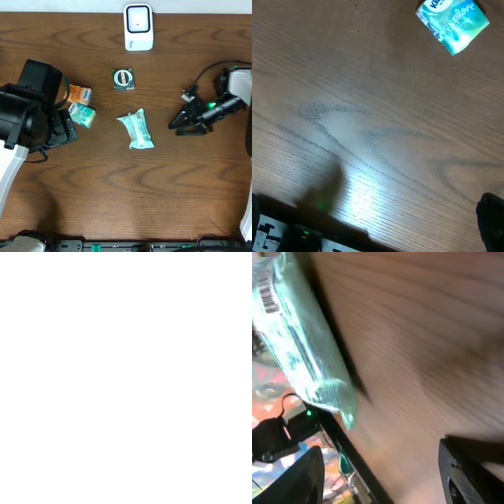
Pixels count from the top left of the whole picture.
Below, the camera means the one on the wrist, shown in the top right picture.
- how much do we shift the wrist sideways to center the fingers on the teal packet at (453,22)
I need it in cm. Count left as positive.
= -10.6
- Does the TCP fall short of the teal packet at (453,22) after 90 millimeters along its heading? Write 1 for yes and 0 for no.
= 1
